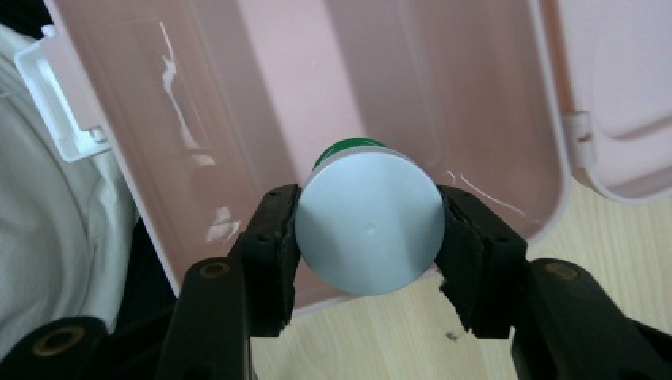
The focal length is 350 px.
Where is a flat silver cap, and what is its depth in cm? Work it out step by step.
Location: (368, 220)
Edge pixels: (304, 187), (435, 256)
Apparent size = √((435 - 304)² + (256 - 187)²) = 148 px
True size ≈ 3.9 cm
Distance = focal length · true size / apparent size = 350 · 3.9 / 148 = 9.2 cm
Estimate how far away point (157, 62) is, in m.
0.234
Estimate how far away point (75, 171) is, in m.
0.268
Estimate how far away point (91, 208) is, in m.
0.280
